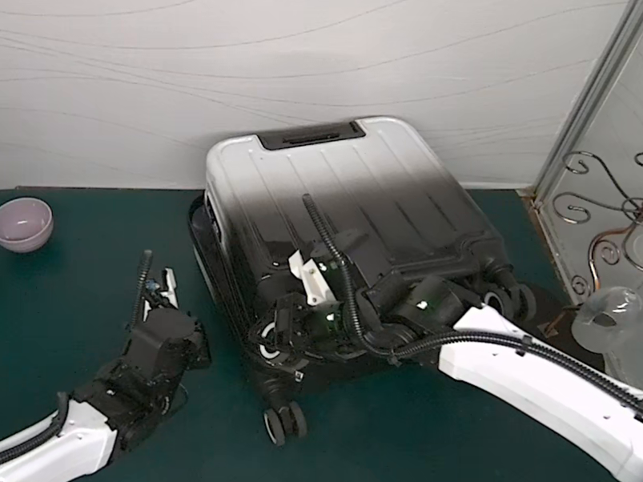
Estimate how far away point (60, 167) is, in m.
1.22
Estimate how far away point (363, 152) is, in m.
1.01
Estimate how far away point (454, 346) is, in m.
0.53
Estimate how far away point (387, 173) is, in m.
0.97
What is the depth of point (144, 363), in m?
0.65
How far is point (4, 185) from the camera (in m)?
1.25
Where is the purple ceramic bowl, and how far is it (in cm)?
(19, 224), 114.0 cm
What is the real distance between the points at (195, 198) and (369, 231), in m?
0.35
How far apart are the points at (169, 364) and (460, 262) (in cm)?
44.2
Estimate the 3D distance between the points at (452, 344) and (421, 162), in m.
0.53
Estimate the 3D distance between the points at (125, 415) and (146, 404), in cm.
4.1
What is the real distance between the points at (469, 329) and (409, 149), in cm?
54.4
